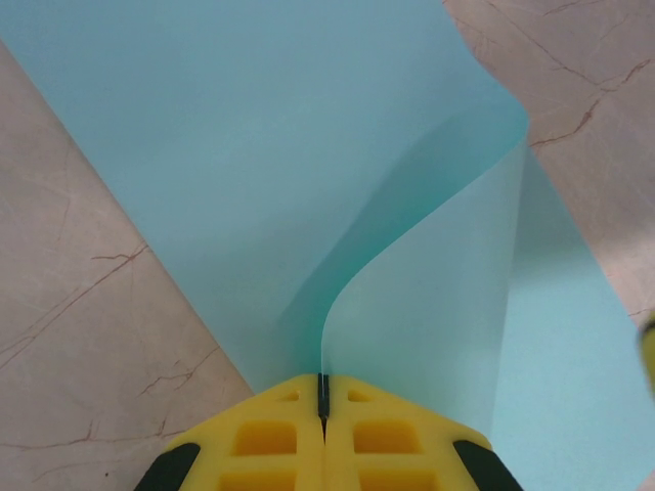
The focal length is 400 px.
Operator: please estimate depth for the spot at pixel x=115, y=126
Robot: 3.5 inches
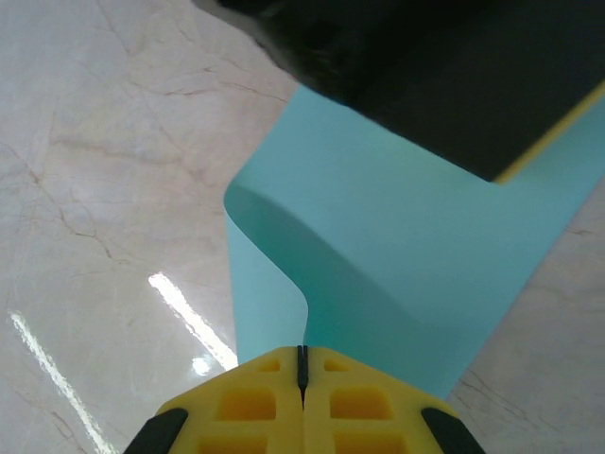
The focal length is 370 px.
Operator: please estimate depth for the spot at pixel x=403, y=208
Robot: 4.6 inches
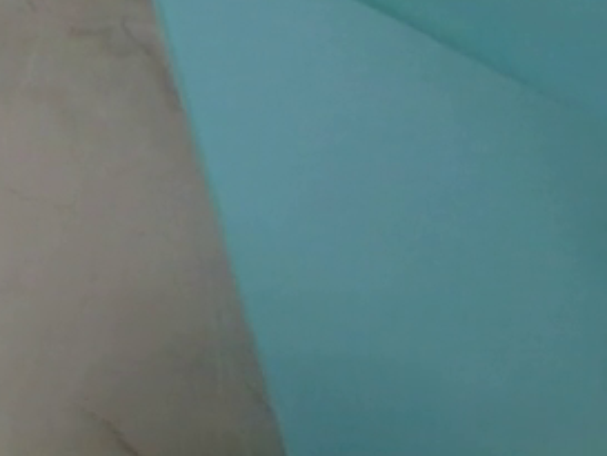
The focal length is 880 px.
Operator: please estimate depth for the spot at pixel x=225, y=443
Robot: 5.0 inches
